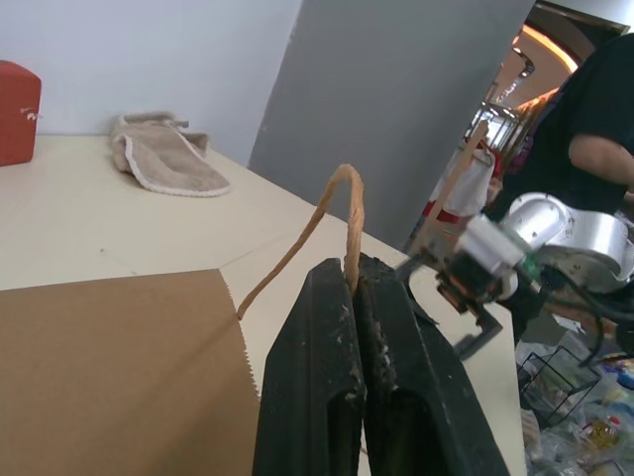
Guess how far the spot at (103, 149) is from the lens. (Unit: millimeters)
621 millimeters
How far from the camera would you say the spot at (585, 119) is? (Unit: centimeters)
85.8 centimeters
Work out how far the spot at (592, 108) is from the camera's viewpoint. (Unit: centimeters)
85.6 centimeters
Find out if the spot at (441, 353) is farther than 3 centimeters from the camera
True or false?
true
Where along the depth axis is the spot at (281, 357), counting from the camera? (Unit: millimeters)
64 millimeters
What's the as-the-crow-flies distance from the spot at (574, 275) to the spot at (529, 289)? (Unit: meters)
0.049 meters
